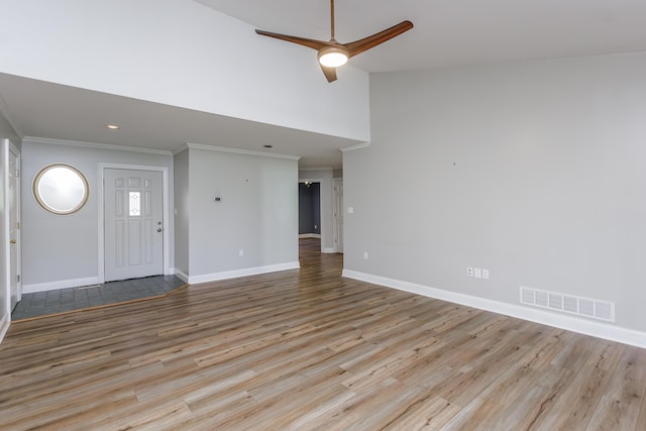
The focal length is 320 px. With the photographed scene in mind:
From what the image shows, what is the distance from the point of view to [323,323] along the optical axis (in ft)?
11.5

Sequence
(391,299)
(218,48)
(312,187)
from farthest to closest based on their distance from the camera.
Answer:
(312,187)
(391,299)
(218,48)

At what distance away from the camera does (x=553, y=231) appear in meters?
3.43

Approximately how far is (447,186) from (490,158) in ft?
2.06

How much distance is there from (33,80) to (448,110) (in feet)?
14.4

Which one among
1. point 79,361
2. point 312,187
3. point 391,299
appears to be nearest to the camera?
point 79,361

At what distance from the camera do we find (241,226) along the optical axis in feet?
19.4

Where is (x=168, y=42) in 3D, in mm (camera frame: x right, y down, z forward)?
(-1535, -1710, 3133)

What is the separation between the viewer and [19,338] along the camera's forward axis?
3.15 m

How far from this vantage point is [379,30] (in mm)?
3369

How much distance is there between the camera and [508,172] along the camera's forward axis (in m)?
3.73

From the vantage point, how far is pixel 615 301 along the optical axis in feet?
10.1

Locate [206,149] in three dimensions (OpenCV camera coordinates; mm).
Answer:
(-1996, -1123, 5414)

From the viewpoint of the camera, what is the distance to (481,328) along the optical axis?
3354 mm

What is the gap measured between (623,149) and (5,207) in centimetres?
625

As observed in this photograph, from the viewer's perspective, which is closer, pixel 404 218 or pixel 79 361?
pixel 79 361

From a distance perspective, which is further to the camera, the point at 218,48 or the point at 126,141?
the point at 126,141

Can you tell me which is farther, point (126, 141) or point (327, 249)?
point (327, 249)

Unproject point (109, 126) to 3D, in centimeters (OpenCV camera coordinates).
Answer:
(-273, -114, 404)

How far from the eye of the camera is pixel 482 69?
3.91m

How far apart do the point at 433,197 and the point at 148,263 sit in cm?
509

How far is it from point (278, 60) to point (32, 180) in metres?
4.10

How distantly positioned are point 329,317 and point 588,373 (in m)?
2.34
